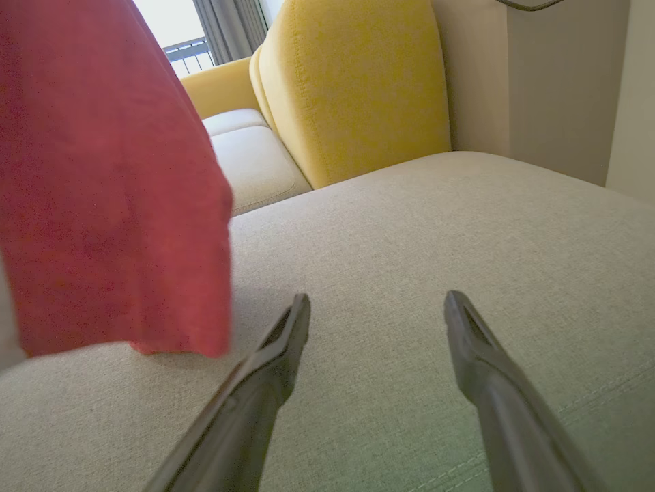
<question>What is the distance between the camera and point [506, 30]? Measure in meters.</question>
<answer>0.508 metres</answer>
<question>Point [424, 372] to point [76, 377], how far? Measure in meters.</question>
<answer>0.289 metres</answer>
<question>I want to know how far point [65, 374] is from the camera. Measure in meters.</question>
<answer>0.305 metres</answer>
